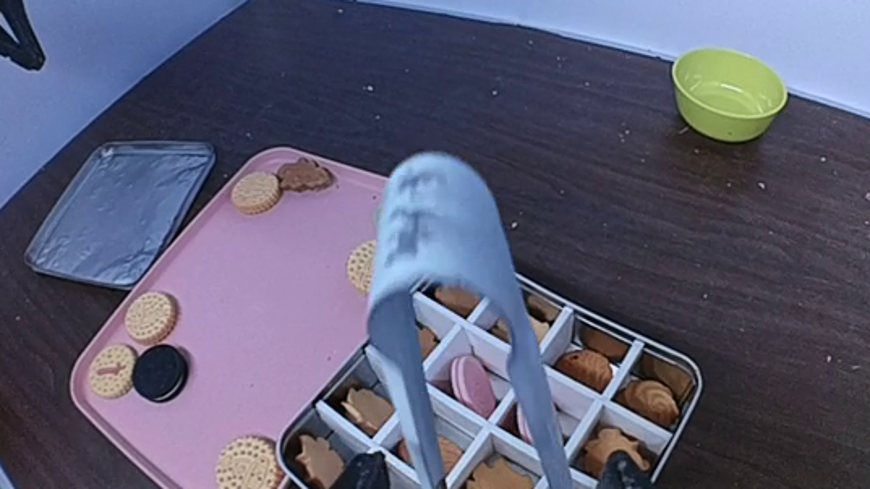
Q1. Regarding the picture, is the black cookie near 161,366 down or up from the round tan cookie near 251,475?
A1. Up

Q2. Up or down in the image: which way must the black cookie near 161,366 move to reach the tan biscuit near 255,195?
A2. Up

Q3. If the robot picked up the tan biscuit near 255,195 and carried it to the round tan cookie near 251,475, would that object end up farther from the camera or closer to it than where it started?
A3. Closer

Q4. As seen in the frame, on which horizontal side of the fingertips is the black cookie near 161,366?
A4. Left

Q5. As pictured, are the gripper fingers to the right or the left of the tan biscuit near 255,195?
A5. Right

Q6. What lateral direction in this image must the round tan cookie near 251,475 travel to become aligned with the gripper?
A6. Right

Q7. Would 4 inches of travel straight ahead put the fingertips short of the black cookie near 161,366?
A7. Yes

